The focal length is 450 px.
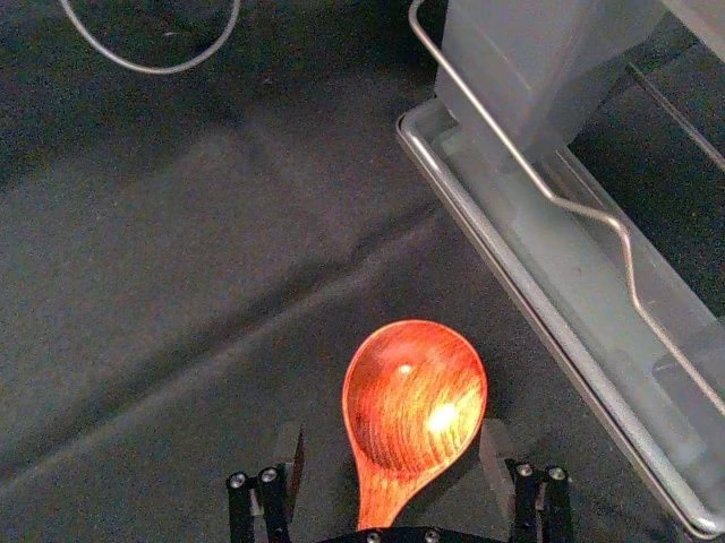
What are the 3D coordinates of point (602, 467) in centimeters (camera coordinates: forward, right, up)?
(20.6, 11.2, -9.1)

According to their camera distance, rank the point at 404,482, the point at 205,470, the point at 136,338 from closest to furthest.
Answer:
1. the point at 404,482
2. the point at 205,470
3. the point at 136,338

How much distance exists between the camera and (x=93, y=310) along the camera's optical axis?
0.236 metres

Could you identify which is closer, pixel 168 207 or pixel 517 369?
pixel 517 369

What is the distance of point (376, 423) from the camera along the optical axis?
0.196m

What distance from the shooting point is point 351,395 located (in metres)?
0.198

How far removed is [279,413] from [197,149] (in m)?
0.159

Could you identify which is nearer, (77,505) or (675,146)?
(77,505)

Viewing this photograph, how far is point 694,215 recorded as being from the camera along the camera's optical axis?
0.241 meters

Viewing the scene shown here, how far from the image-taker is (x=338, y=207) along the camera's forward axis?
0.820 ft

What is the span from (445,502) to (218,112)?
24.8cm

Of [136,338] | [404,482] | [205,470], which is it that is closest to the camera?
[404,482]

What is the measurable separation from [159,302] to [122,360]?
0.034 meters

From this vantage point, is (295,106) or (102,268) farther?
(295,106)

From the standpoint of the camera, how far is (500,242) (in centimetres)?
22.0

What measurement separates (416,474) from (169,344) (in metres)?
0.138

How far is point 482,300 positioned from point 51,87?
0.295m

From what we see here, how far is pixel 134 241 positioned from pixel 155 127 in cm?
7.4

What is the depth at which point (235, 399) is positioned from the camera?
21.9 centimetres

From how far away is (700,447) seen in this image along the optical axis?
0.189 m

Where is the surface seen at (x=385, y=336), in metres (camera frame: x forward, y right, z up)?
(0.198, 0.010, -0.028)

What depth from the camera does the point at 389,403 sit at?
19.8 centimetres

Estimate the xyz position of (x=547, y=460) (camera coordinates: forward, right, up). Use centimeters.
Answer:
(20.8, 8.7, -8.8)
